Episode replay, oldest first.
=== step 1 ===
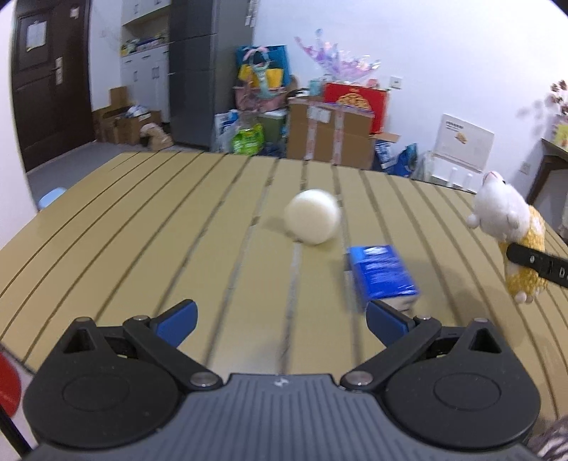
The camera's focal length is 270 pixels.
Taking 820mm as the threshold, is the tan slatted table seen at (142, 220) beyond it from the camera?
No
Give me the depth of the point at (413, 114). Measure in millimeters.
1657
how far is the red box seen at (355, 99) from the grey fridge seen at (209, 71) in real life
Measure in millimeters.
1093
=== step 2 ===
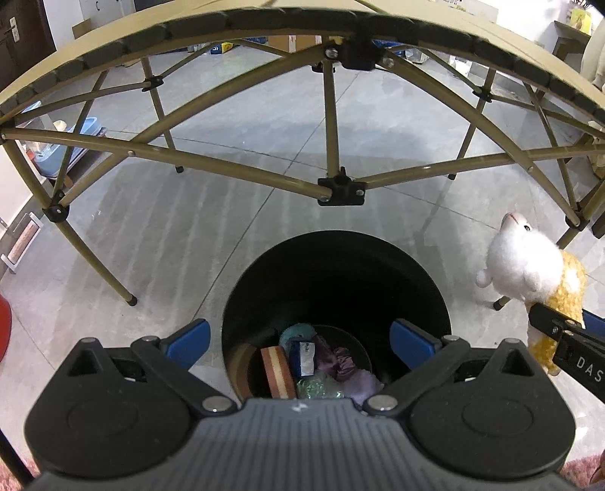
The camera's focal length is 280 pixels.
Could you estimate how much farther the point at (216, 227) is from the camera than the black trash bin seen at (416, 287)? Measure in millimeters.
365
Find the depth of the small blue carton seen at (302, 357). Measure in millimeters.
391
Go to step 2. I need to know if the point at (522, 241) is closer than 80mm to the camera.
No
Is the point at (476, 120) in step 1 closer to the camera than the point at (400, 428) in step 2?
No
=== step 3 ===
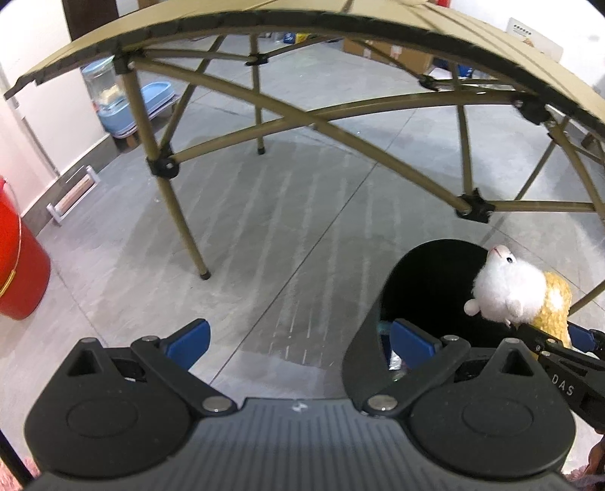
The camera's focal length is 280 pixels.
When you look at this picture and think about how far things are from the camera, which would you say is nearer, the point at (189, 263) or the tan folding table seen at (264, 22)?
tan folding table seen at (264, 22)
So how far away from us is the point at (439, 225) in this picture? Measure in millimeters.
676
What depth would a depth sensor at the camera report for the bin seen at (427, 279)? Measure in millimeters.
371
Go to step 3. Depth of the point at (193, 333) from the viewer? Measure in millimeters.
115
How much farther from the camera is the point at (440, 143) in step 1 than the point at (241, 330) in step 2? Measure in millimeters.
1350
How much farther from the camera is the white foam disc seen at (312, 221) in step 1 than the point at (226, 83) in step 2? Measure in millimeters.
119
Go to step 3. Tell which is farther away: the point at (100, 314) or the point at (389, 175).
point at (389, 175)
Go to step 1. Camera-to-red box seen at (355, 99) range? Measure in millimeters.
1427
